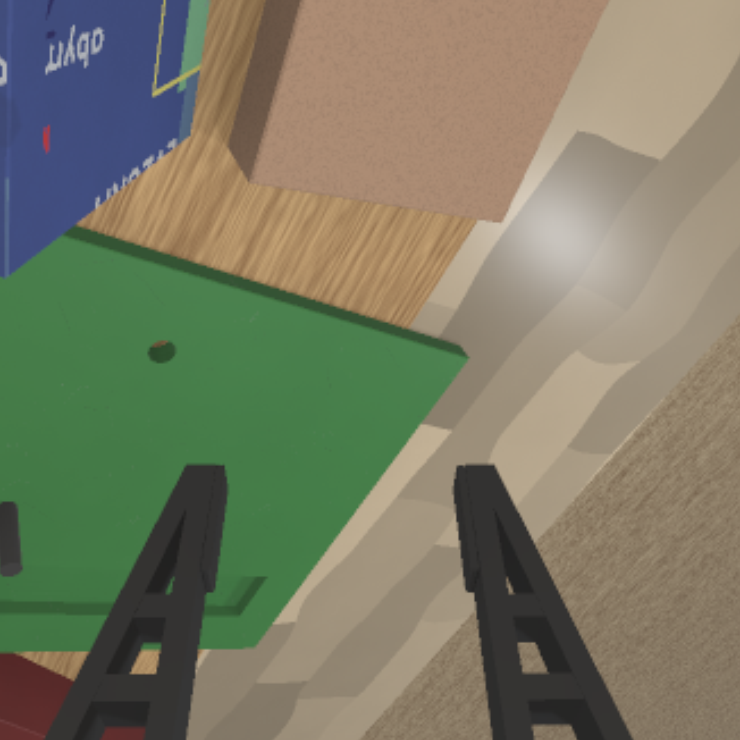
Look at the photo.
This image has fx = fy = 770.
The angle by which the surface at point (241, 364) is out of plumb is 90 deg.
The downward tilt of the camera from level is 43 deg.
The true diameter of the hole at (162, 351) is 1.0cm.
